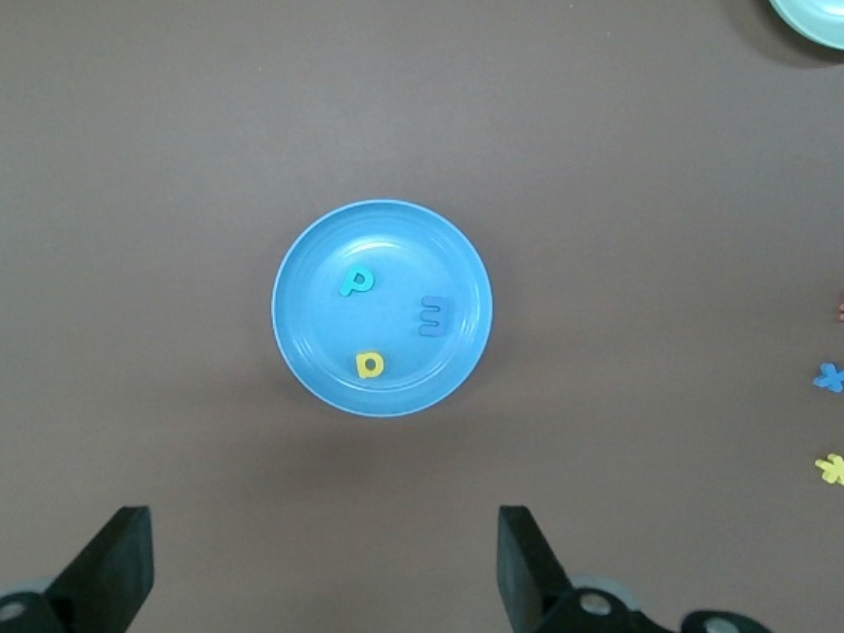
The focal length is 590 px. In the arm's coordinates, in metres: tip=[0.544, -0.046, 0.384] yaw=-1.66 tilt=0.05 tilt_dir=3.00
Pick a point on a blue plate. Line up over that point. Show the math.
Blue plate: at (381, 299)
Going straight down, the gripper lands at: (354, 308)
Offset right in the picture ≈ 0.025 m
Offset up in the picture ≈ 0.008 m
Picture right, in the arm's axes = (cos(yaw), sin(yaw)) = (cos(-1.66), sin(-1.66)) = (-0.089, -0.996)
Picture up, in the arm's axes = (-sin(yaw), cos(yaw)) = (0.996, -0.089)
Move = offset right × picture right + offset up × picture up = 0.025 × (-0.089, -0.996) + 0.008 × (0.996, -0.089) = (0.006, -0.026) m
Target = tip + move = (0.544, -0.046) + (0.006, -0.026) = (0.550, -0.072) m
Distance to move = √(0.006² + (-0.026)²) = 0.027 m
Already lined up (within 0.02 m)? 0.027 ≥ 0.02, so no
